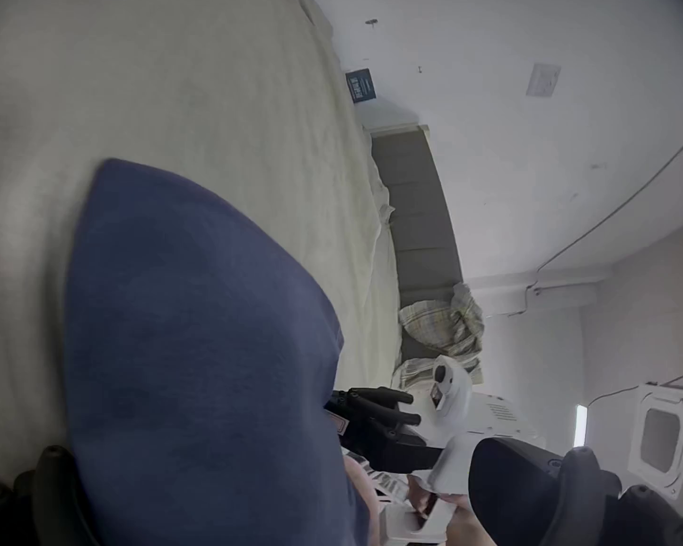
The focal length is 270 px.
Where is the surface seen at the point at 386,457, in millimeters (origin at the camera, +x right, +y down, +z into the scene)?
(36, 132, 163)

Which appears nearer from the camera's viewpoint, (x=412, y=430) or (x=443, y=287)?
(x=412, y=430)

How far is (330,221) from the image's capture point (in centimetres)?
30.7

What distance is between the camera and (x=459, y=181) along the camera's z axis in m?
1.759

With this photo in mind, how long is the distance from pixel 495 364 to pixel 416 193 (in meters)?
5.042

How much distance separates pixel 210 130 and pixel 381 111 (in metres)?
1.314

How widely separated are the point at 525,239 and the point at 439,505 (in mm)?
3402

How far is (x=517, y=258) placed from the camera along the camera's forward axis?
3466 mm

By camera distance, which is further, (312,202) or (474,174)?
(474,174)

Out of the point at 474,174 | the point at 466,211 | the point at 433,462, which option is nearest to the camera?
the point at 433,462

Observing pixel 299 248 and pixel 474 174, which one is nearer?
pixel 299 248

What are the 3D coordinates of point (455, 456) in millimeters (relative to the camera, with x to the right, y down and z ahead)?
(92, 137, 163)

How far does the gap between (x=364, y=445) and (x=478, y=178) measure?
1.990 m

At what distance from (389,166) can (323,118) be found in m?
0.907

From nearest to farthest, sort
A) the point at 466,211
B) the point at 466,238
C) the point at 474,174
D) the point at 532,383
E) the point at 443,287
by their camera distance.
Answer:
the point at 443,287, the point at 474,174, the point at 466,211, the point at 466,238, the point at 532,383

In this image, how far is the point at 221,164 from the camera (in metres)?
0.114

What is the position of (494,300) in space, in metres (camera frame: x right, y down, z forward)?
(3.132, 0.472, 4.958)

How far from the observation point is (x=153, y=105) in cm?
7.1

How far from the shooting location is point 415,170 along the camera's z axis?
1127 mm

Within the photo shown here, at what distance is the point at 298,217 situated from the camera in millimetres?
211

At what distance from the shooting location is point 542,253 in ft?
10.581

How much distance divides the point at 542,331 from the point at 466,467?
609.4 cm

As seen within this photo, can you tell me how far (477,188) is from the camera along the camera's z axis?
1.834m
